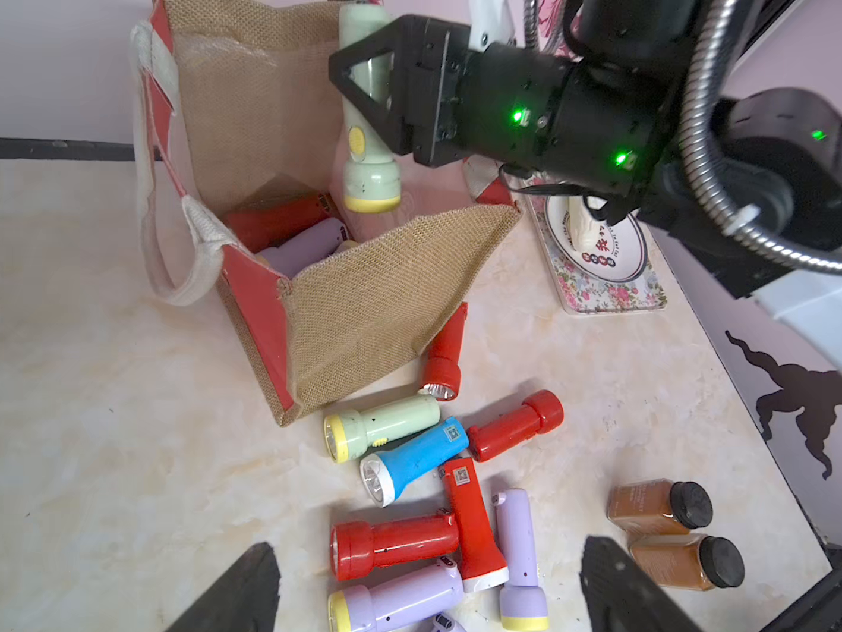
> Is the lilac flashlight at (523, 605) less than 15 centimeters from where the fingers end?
no
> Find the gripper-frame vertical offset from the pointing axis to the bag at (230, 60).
13.2 centimeters up
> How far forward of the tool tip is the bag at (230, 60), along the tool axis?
31.1 centimeters
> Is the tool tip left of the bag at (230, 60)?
no
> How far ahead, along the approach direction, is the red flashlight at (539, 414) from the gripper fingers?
32.2 centimeters
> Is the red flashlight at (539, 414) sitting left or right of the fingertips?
right
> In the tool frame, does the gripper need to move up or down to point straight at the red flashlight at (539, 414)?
down
